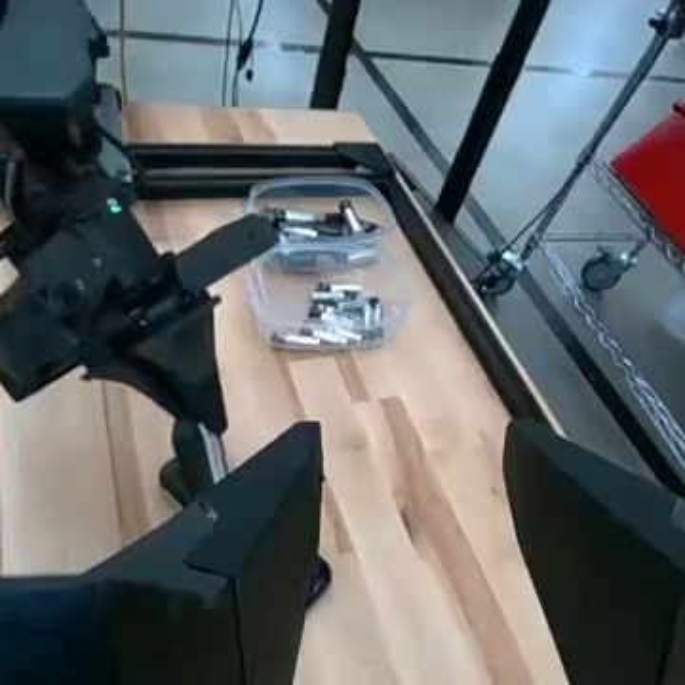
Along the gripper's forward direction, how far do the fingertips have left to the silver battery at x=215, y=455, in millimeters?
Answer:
Around 210mm
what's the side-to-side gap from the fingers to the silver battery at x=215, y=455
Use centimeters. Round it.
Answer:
9cm to the left
